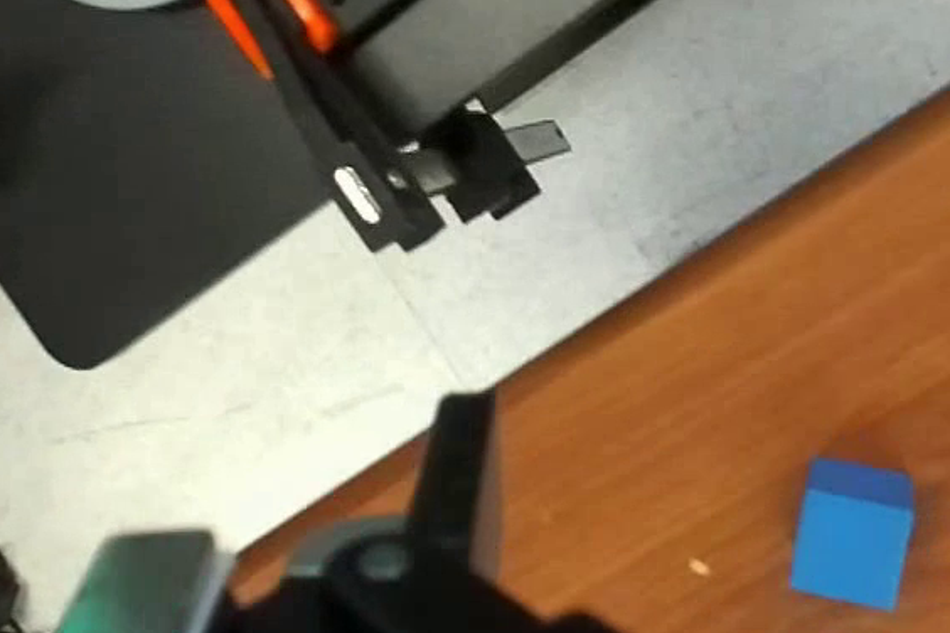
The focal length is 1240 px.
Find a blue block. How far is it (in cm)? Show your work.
Pixel: (858, 500)
Edges: (840, 599), (866, 467)
Apparent span = sqrt((866 - 840)^2 + (599 - 467)^2) = 135 px
Physical span ≈ 3.8 cm
Depth = focal length * physical span / apparent span = 1240 * 3.8 / 135 = 34.9 cm
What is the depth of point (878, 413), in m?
0.361
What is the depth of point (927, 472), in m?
0.361
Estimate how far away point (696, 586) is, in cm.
38.4
